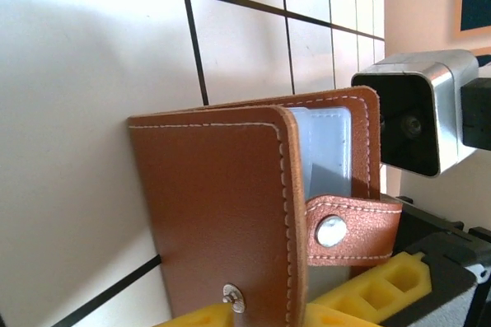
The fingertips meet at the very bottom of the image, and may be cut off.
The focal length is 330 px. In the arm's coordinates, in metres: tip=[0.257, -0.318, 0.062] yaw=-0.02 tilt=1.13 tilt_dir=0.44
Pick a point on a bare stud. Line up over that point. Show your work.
Bare stud: pixel (234, 298)
Spot straight below the gripper: (137, 290)
Gap right in the picture ≈ -0.003 m
Gap up in the picture ≈ 0.006 m (measured in the arm's xy plane; from this camera angle, the point appears below the landing spot)
Picture right, in the arm's axes = (cos(yaw), sin(yaw)) = (cos(-0.02), sin(-0.02)) = (1.000, -0.020)
Picture up, in the arm's axes = (-sin(yaw), cos(yaw)) = (0.020, 1.000)
Move = gap right × picture right + gap up × picture up = -0.003 × (1.000, -0.020) + 0.006 × (0.020, 1.000) = (-0.003, 0.006) m
New position = tip + move = (0.257, -0.318) + (-0.003, 0.006) = (0.254, -0.312) m
Length of the move = √((-0.003)² + 0.006²) = 0.007 m
Lined up before the move (within 0.02 m)? 0.007 < 0.02, so yes
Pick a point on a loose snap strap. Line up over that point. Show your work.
Loose snap strap: pixel (346, 230)
Spot straight below the gripper: (137, 290)
Gap right in the picture ≈ 0.011 m
Gap up in the picture ≈ 0.025 m
Picture right, in the arm's axes = (cos(yaw), sin(yaw)) = (cos(-0.02), sin(-0.02)) = (1.000, -0.020)
Picture up, in the arm's axes = (-sin(yaw), cos(yaw)) = (0.020, 1.000)
Move = gap right × picture right + gap up × picture up = 0.011 × (1.000, -0.020) + 0.025 × (0.020, 1.000) = (0.011, 0.025) m
New position = tip + move = (0.257, -0.318) + (0.011, 0.025) = (0.268, -0.293) m
Length of the move = √(0.011² + 0.025²) = 0.027 m
Lined up before the move (within 0.02 m)? 0.027 ≥ 0.02, so no
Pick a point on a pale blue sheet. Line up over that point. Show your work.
Pale blue sheet: pixel (330, 152)
Spot straight below the gripper: (137, 290)
Gap right in the picture ≈ 0.010 m
Gap up in the picture ≈ 0.048 m
Picture right, in the arm's axes = (cos(yaw), sin(yaw)) = (cos(-0.02), sin(-0.02)) = (1.000, -0.020)
Picture up, in the arm's axes = (-sin(yaw), cos(yaw)) = (0.020, 1.000)
Move = gap right × picture right + gap up × picture up = 0.010 × (1.000, -0.020) + 0.048 × (0.020, 1.000) = (0.011, 0.048) m
New position = tip + move = (0.257, -0.318) + (0.011, 0.048) = (0.268, -0.270) m
Length of the move = √(0.011² + 0.048²) = 0.049 m
Lined up before the move (within 0.02 m)? 0.049 ≥ 0.02, so no
